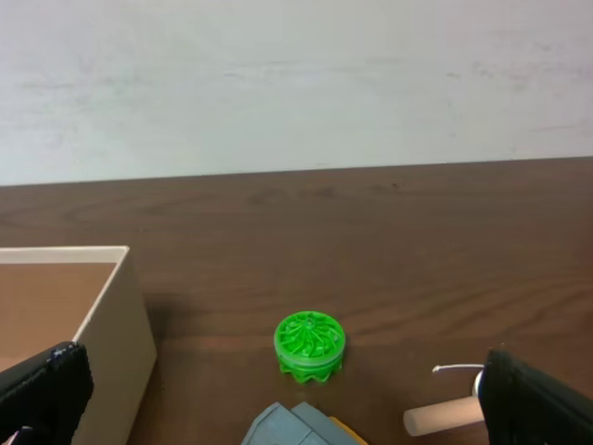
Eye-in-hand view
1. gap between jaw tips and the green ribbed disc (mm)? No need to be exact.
208 millimeters, roughly.
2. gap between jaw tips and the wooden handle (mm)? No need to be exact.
199 millimeters, roughly.
